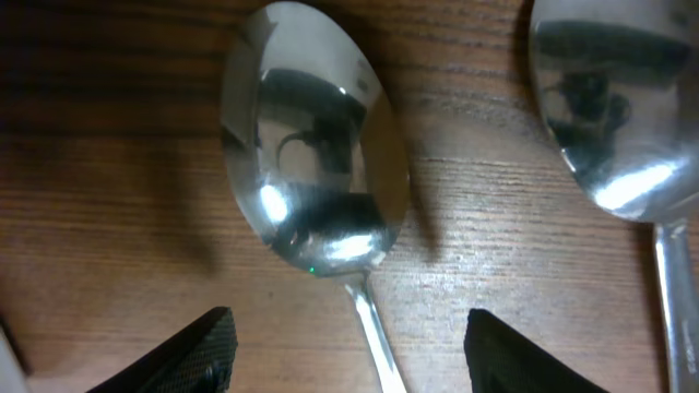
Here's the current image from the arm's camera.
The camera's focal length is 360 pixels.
Estimate how far the spoon seen at (317,159) sits to the left or right of the gripper tips. Measure in cm. Return JSON. Use signs: + is left. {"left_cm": 0.6}
In the camera on the hand, the spoon seen at (317,159) is how much up or down from the gripper center line, in cm? Return JSON. Use signs: + is up. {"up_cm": 4.5}
